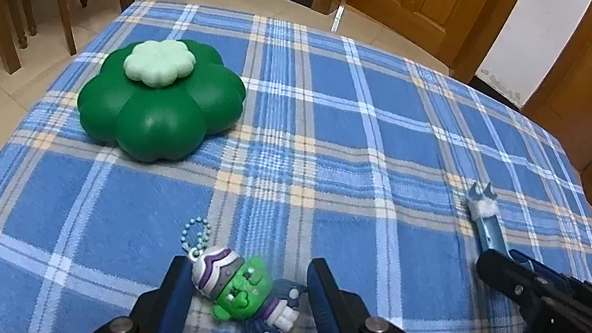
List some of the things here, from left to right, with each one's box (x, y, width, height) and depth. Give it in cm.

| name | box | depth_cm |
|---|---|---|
| green flower-shaped object | [78, 40, 167, 122] | 14.8 |
| green flower-shaped object | [123, 40, 73, 48] | 15.0 |

